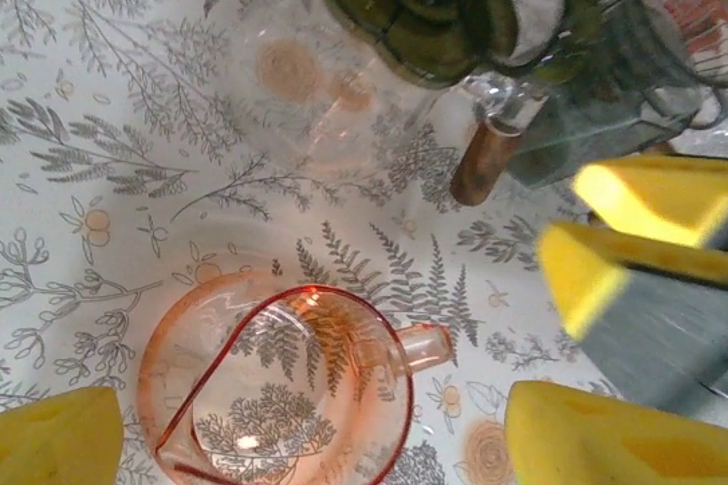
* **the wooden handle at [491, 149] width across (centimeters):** 2
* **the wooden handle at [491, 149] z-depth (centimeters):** 25
